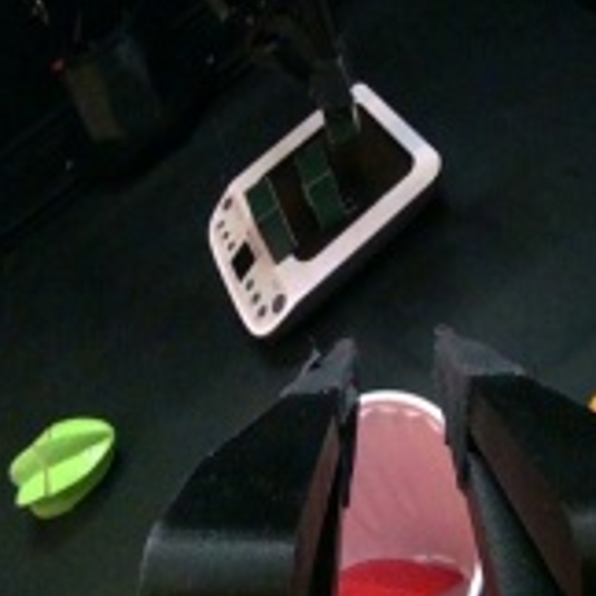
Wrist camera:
Can you tell how far pixel (531,347) is from the camera (m)?
Answer:
0.403 metres.
What's the distance from my viewpoint to pixel (594,270) (m)?
Answer:
0.414 metres.
The red cup at (395,579) or pixel (483,226): which one is nearer the camera?
Answer:
The red cup at (395,579).
which one is more distant pixel (156,568) or pixel (513,115)
Answer:
Pixel (513,115).
Does pixel (137,494) appear deeper in the image than pixel (156,119)? Reply YES or NO.
Answer:
NO.
